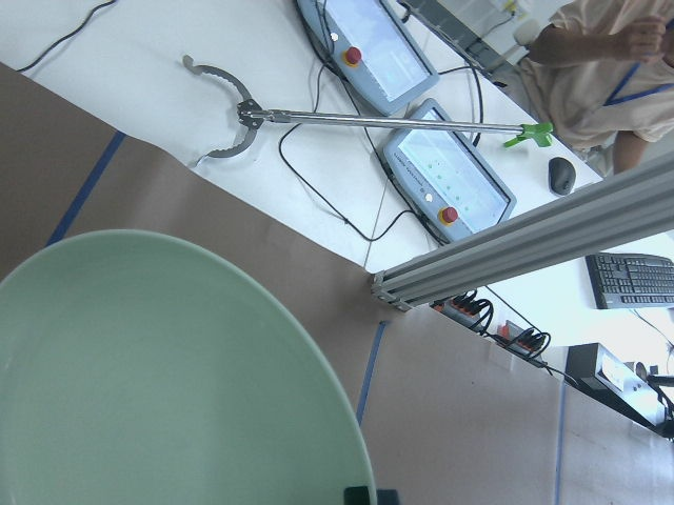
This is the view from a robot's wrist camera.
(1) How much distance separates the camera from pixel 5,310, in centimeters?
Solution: 19.8 cm
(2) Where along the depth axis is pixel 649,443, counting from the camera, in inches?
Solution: 38.7 in
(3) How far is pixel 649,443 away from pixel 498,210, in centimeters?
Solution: 55.8 cm
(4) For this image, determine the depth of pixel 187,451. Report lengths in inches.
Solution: 7.8 in
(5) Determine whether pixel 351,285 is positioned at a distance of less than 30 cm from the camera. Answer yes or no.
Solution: no
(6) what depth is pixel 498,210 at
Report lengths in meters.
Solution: 1.048 m
